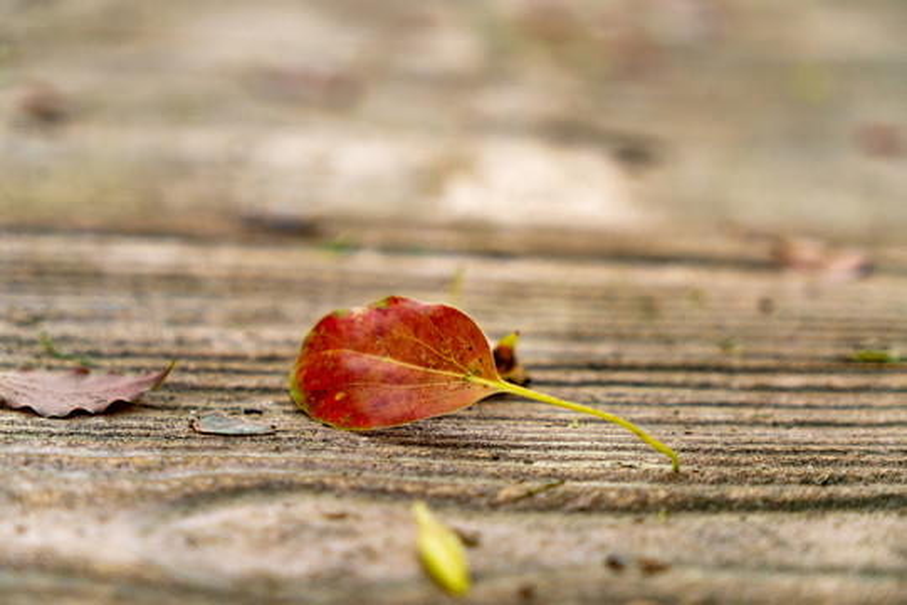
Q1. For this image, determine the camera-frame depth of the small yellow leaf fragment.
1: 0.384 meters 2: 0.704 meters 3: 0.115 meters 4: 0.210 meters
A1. 3: 0.115 meters

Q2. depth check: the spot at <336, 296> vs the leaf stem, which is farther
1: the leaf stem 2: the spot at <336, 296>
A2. 2: the spot at <336, 296>

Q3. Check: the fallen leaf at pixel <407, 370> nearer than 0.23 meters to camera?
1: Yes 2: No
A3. 1: Yes

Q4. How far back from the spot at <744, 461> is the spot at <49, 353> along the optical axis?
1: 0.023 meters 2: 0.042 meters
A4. 1: 0.023 meters

